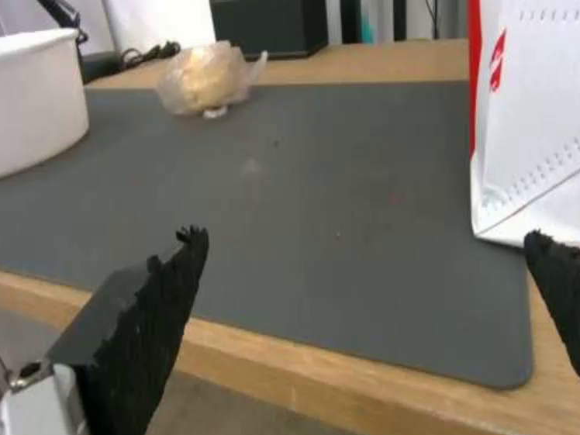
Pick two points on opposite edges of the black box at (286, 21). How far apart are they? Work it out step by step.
Actual size ≈ 22.9 cm
Opposite edges: (215, 31), (326, 16)
Size in the image = √((326 − 215)² + (31 − 16)²) = 112 px
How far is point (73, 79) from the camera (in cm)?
44.9
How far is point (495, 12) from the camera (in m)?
0.198
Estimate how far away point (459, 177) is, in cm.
31.8
